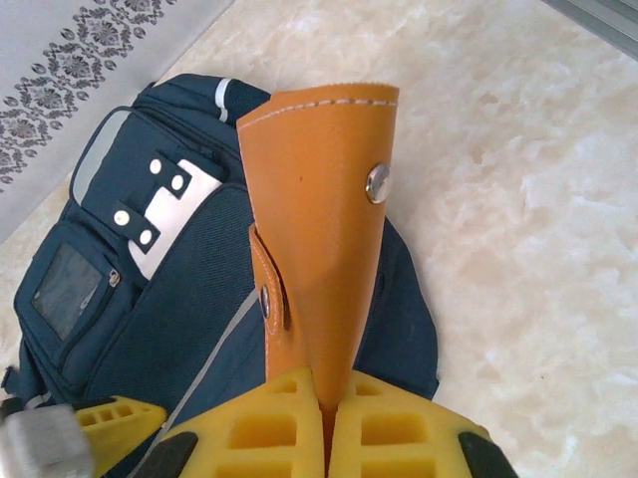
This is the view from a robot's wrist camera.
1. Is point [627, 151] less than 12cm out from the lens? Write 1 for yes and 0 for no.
0
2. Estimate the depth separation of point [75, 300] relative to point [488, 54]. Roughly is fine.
around 6cm
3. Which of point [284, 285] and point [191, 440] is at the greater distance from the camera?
point [284, 285]
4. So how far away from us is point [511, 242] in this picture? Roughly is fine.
around 27cm
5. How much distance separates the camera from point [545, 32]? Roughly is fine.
around 30cm
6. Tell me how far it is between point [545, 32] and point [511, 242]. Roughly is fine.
around 17cm
